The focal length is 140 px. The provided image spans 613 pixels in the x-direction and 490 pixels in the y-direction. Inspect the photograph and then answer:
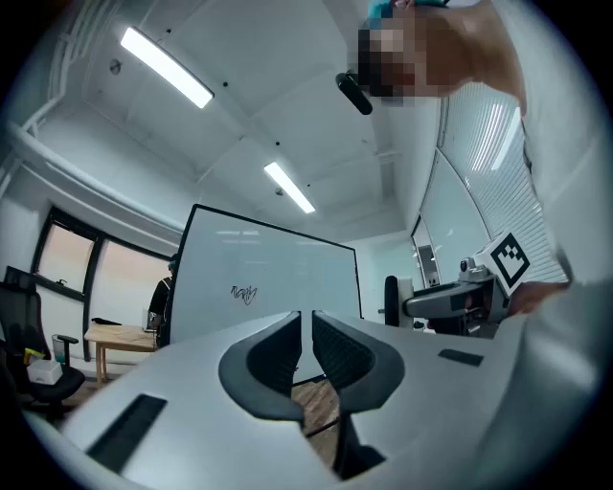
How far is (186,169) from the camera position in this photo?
1.851 meters

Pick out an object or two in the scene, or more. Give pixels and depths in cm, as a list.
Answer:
- scribble (243,293): 62.4 cm

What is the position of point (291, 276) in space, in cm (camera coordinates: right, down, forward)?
(-8.1, 18.1, 80.0)

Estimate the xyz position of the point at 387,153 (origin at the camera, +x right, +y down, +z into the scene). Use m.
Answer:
(1.256, -1.402, 1.846)

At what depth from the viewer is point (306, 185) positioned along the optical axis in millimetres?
2758

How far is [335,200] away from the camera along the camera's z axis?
3152mm

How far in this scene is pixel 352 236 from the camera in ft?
11.017

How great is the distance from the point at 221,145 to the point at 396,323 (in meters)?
2.545

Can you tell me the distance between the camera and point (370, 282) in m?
2.742

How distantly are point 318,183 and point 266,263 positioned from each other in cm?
237.5

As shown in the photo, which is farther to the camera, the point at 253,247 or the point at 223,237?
the point at 253,247

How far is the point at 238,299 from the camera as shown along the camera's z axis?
23.71 inches

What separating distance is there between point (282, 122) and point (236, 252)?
6.409 feet

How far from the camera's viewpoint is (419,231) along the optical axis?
226.8 cm

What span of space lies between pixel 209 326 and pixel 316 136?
7.968 feet

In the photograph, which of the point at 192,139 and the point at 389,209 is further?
the point at 389,209

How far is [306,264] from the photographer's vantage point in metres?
0.887

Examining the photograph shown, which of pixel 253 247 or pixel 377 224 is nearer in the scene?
pixel 253 247
